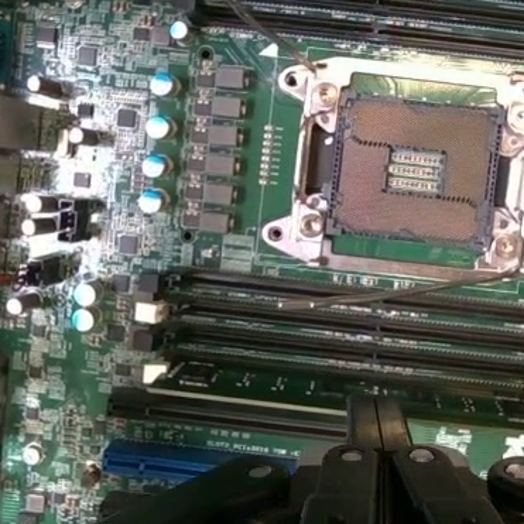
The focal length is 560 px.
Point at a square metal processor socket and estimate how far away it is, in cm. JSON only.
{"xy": [415, 163], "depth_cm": 20.3}
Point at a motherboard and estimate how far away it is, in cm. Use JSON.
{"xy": [454, 170], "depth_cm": 20.2}
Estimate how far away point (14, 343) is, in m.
0.209
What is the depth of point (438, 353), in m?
0.204
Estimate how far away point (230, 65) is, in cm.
20.3
